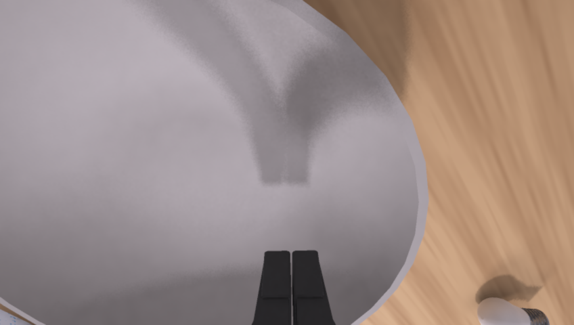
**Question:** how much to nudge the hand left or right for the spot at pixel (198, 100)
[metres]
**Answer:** left: 0.034 metres

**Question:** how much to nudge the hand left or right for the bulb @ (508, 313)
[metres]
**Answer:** right: 0.120 metres

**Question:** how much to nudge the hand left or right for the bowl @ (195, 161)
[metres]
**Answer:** left: 0.039 metres

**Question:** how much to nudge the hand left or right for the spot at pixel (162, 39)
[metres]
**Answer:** left: 0.038 metres

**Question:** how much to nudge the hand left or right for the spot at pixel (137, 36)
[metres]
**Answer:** left: 0.045 metres

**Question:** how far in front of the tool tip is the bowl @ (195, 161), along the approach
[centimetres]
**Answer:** 2.9 centimetres

